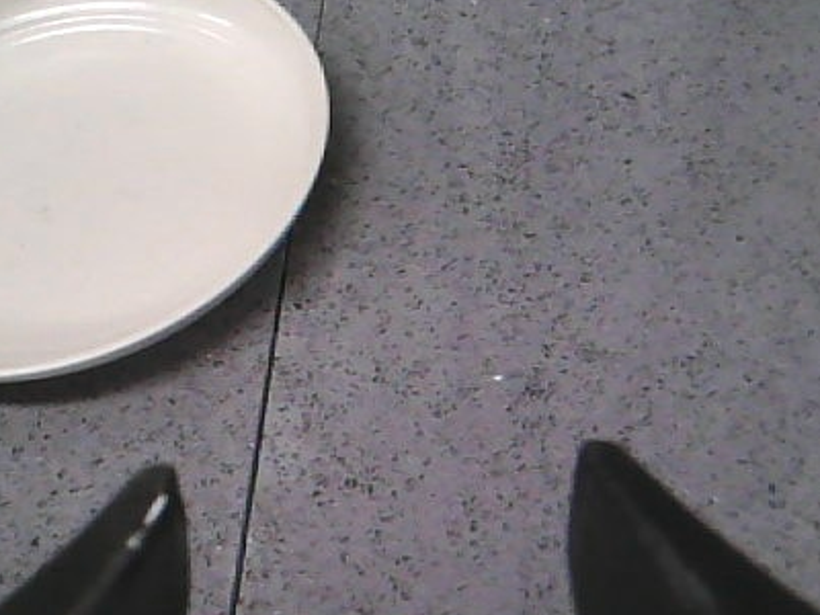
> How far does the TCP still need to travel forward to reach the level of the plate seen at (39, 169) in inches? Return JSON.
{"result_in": 10.5}
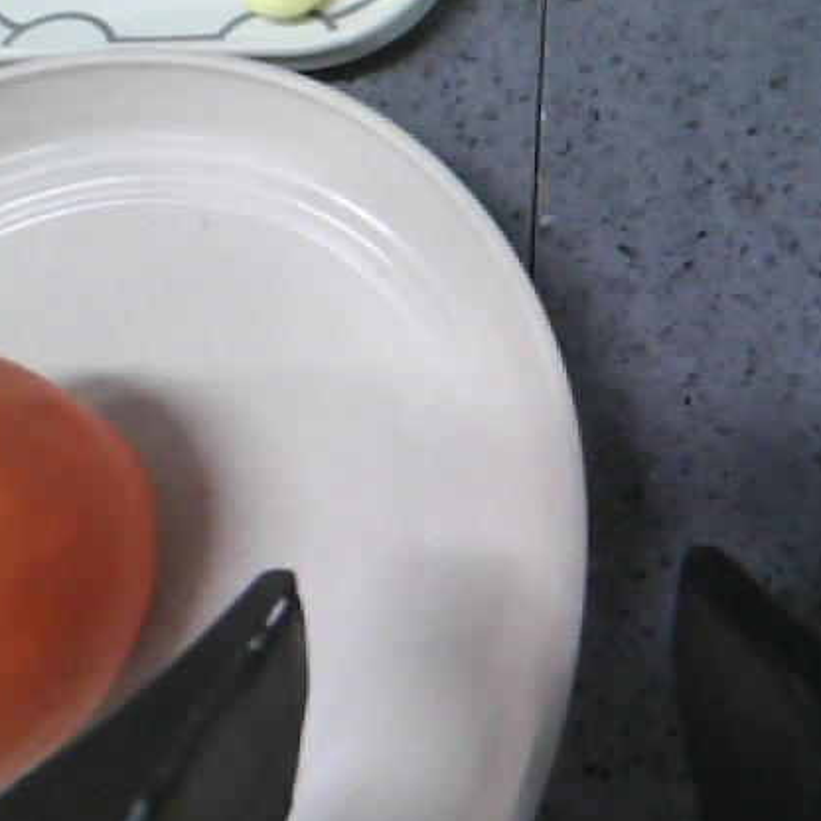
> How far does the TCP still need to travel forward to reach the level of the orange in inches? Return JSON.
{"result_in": 0.7}
